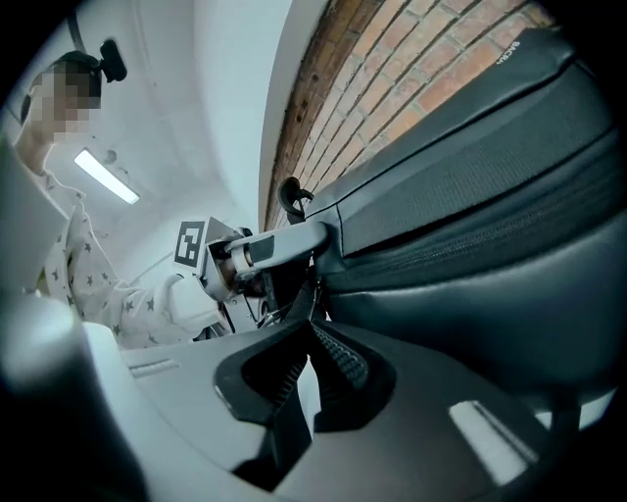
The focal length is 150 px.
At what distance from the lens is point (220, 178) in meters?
2.560

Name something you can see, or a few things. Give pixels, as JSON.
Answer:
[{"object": "bag", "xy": [489, 215]}]

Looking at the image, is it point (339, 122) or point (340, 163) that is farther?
point (340, 163)

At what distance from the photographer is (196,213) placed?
2.318 meters

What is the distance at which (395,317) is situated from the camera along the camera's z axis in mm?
98

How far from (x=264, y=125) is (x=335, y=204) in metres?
0.655

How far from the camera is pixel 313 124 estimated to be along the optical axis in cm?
48.1

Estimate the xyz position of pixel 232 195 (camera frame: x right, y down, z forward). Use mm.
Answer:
(-1390, -909, 2269)

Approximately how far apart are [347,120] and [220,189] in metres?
3.043

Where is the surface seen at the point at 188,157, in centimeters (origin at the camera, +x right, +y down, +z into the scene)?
(-198.2, -144.6, 169.6)

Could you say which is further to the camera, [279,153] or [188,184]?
[188,184]

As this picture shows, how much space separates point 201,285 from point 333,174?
590 mm

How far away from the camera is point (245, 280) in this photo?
6.49 inches

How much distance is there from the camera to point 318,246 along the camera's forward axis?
0.131m

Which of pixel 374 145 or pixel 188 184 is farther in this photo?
pixel 188 184

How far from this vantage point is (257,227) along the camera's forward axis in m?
1.928

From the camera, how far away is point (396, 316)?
0.098 m

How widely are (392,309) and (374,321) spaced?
1.7 cm
